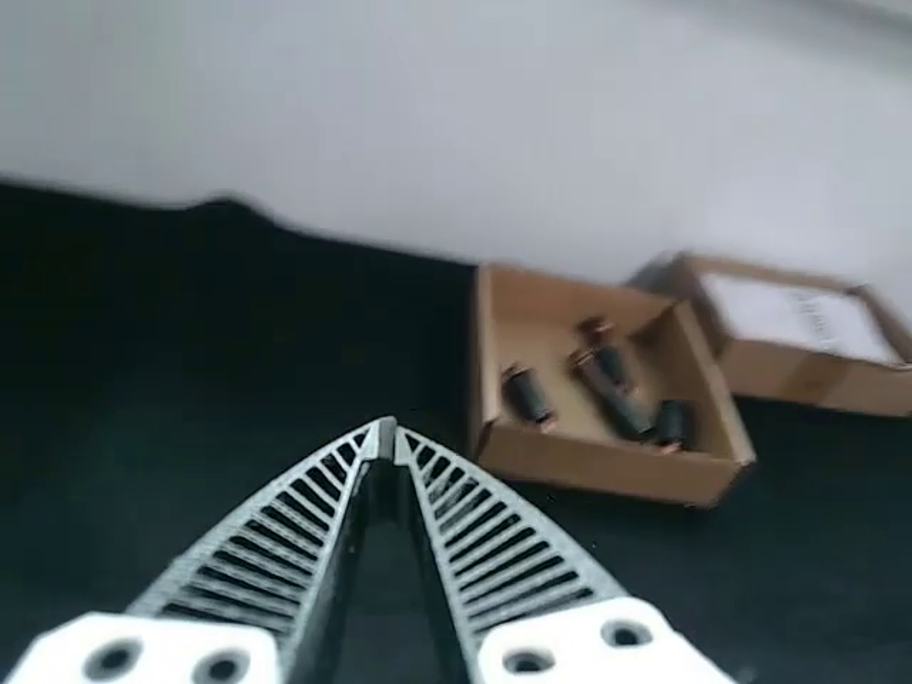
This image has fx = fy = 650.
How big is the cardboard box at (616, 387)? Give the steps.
Actual size ≈ 19.5 cm
Endpoints: (472, 366), (733, 405)
Apparent size = √((733 - 472)² + (405 - 366)²) = 264 px
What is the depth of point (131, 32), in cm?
48.3
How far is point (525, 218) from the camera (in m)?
0.61
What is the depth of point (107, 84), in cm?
50.9
